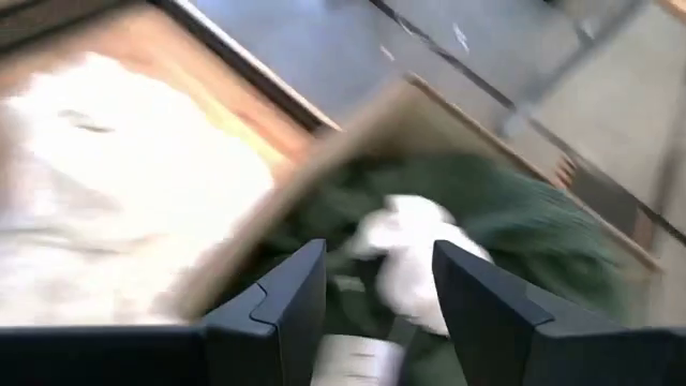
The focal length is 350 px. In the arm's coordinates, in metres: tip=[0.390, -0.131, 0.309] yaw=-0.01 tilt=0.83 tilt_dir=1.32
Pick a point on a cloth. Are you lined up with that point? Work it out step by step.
Cloth: at (134, 186)
Where the gripper would land if it went straight down: (288, 325)
Gap right in the picture ~ -0.165 m
Gap up in the picture ~ 0.126 m
Picture right, in the arm's axes = (cos(yaw), sin(yaw)) = (cos(-0.01), sin(-0.01)) = (1.000, -0.010)
Picture up, in the arm's axes = (-sin(yaw), cos(yaw)) = (0.010, 1.000)
Move = gap right * picture right + gap up * picture up = -0.165 * (1.000, -0.010) + 0.126 * (0.010, 1.000) = (-0.164, 0.128) m
Target = tip + move = (0.390, -0.131) + (-0.164, 0.128) = (0.226, -0.003) m
Length of the move = sqrt((-0.164)**2 + 0.128**2) = 0.208 m
Lined up (within 0.02 m)? 0.208 >= 0.02, so no
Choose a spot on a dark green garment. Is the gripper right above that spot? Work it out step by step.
Dark green garment: at (563, 251)
Where the gripper would land if it went straight down: (288, 325)
Gap right in the picture ~ 0.157 m
Gap up in the picture ~ 0.033 m
Picture right, in the arm's axes = (cos(yaw), sin(yaw)) = (cos(-0.01), sin(-0.01)) = (1.000, -0.010)
Picture up, in the arm's axes = (-sin(yaw), cos(yaw)) = (0.010, 1.000)
Move = gap right * picture right + gap up * picture up = 0.157 * (1.000, -0.010) + 0.033 * (0.010, 1.000) = (0.157, 0.031) m
Target = tip + move = (0.390, -0.131) + (0.157, 0.031) = (0.547, -0.100) m
Length of the move = sqrt(0.157**2 + 0.031**2) = 0.160 m
Lined up (within 0.02 m)? 0.160 >= 0.02, so no
